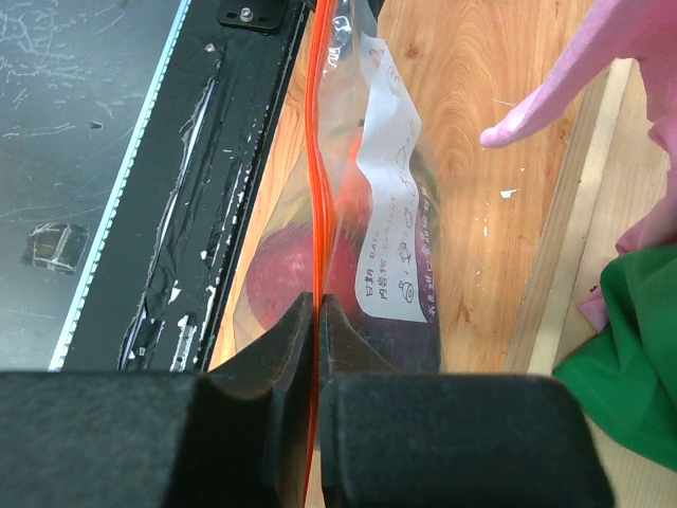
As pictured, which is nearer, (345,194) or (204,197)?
(345,194)

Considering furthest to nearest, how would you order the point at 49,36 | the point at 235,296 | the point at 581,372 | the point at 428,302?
the point at 49,36 → the point at 235,296 → the point at 581,372 → the point at 428,302

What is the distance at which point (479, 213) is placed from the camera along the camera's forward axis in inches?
14.57

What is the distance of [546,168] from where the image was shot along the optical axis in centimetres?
37.6

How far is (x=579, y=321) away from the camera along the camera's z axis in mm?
336

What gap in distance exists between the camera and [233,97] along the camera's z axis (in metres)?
0.41

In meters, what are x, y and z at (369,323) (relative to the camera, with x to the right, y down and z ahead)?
(0.014, 0.029, 0.164)

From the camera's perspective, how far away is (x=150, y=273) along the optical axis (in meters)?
0.37

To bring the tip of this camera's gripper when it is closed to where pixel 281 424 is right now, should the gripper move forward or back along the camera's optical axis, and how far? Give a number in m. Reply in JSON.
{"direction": "back", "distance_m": 0.088}

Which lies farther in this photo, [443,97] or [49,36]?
[49,36]

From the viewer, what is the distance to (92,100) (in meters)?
0.42

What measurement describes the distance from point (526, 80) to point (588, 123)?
3.32 inches

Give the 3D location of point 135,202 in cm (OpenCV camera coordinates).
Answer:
(-19.1, -4.6, 39.1)

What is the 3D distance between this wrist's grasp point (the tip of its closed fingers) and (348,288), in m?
0.01

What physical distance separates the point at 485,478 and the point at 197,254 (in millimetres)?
375

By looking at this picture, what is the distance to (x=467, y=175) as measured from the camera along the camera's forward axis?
37.9 cm

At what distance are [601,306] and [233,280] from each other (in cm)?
30.7

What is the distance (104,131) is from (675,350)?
0.50 meters

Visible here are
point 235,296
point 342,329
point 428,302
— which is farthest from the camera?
point 235,296

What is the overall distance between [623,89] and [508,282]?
18.3 cm

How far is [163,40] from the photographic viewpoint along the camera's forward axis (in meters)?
0.43

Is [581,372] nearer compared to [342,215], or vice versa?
[342,215]

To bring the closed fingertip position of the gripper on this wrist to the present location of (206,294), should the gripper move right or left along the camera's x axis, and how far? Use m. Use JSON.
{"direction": "left", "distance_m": 0.109}

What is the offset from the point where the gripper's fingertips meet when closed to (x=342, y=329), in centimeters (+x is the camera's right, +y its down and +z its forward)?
(0.8, 0.1, -4.1)

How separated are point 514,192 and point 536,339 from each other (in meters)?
0.14

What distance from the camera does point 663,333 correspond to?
0.23 m

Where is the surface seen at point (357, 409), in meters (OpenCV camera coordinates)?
(0.002, 0.012, 0.032)
